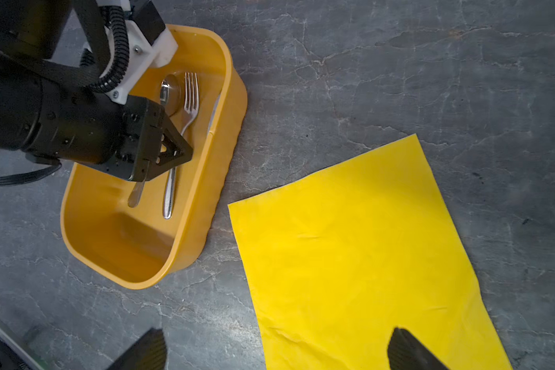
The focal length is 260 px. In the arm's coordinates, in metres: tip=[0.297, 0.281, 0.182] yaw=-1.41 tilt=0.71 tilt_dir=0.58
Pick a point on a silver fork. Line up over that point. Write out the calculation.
Silver fork: at (189, 112)
Going straight down, the gripper lands at: (331, 280)
Gap right in the picture ≈ -0.167 m
Gap up in the picture ≈ 0.184 m
Picture right, in the arm's axes = (cos(yaw), sin(yaw)) = (cos(-1.41), sin(-1.41)) = (0.160, -0.987)
Picture up, in the arm's axes = (-sin(yaw), cos(yaw)) = (0.987, 0.160)
Move = gap right * picture right + gap up * picture up = -0.167 * (0.160, -0.987) + 0.184 * (0.987, 0.160) = (0.155, 0.194) m
Target = tip + move = (0.297, 0.281) + (0.155, 0.194) = (0.452, 0.475) m
Length of the move = sqrt(0.155^2 + 0.194^2) = 0.248 m
Lined up before moving (within 0.02 m)? 0.248 >= 0.02, so no
